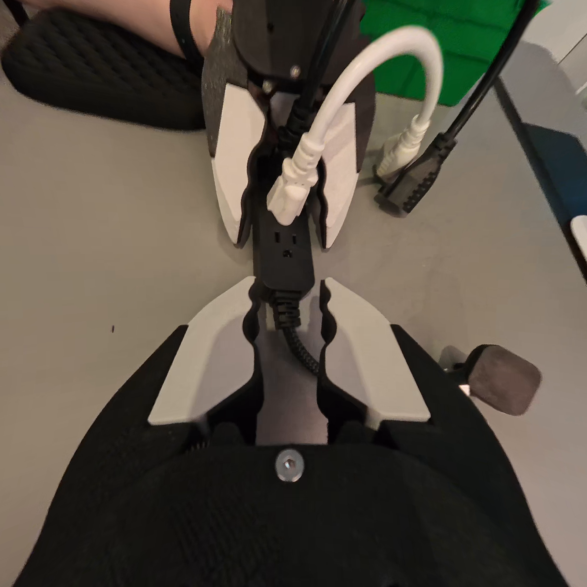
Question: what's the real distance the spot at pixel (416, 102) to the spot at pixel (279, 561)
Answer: 437 millimeters

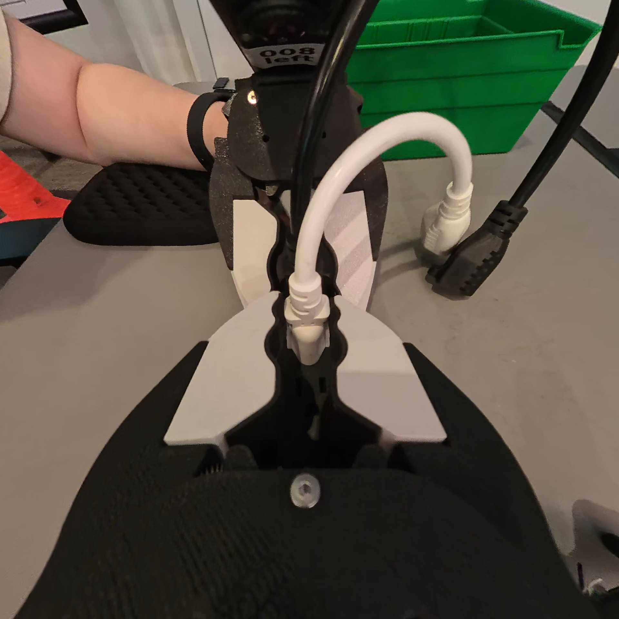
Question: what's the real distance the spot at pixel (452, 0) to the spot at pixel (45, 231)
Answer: 663 millimeters

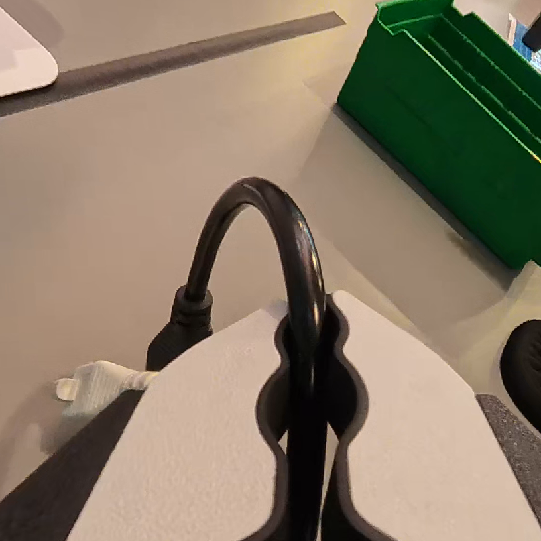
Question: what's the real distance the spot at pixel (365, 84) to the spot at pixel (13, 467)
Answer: 471 millimeters

